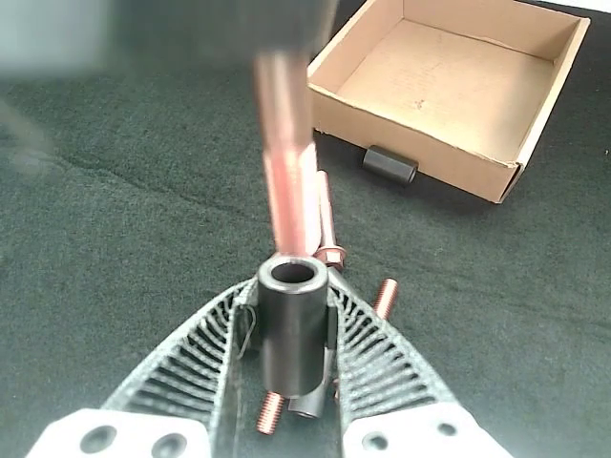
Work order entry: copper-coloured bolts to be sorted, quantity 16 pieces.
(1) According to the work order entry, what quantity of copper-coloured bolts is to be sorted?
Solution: The work order specifies 16 pieces.
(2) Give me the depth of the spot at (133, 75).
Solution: about 394 mm
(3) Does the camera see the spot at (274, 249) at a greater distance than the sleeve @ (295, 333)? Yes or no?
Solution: yes
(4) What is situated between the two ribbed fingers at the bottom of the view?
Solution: A dark grey hollow cylinder
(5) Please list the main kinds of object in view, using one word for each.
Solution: Box, bolts, cylinders, gripper
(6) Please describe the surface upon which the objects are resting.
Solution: The objects are resting on a dark, fabric-like surface.
